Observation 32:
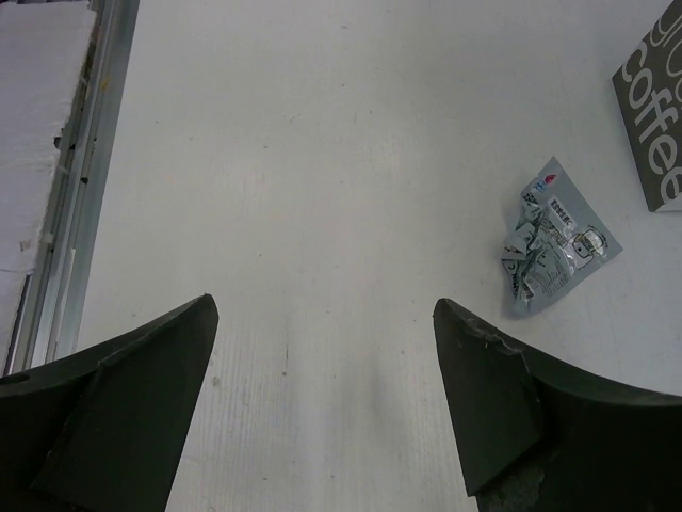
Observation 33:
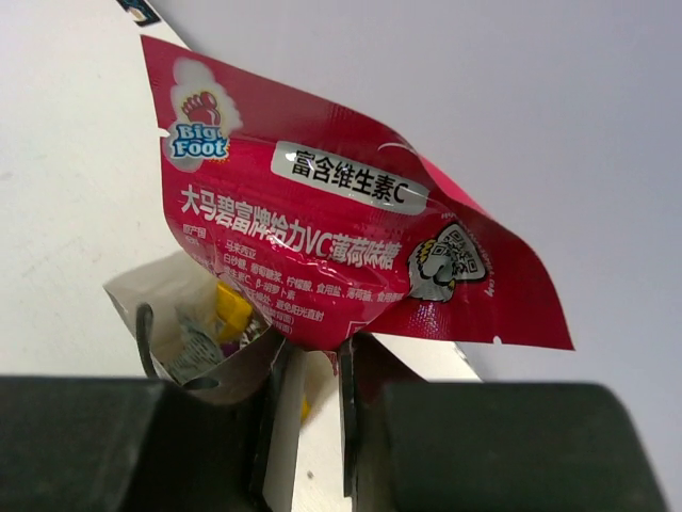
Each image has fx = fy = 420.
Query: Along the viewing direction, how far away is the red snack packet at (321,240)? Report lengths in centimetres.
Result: 9.0 centimetres
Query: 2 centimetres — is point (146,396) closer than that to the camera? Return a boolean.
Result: false
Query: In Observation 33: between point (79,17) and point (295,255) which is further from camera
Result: point (79,17)
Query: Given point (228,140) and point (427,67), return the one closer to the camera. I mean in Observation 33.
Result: point (228,140)
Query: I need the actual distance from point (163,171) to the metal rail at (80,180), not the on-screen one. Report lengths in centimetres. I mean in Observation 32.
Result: 7.2 centimetres
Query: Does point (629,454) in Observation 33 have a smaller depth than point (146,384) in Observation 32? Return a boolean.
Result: true
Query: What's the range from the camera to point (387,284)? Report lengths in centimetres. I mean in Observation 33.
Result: 9.6 centimetres
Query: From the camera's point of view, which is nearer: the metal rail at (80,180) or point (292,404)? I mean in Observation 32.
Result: point (292,404)
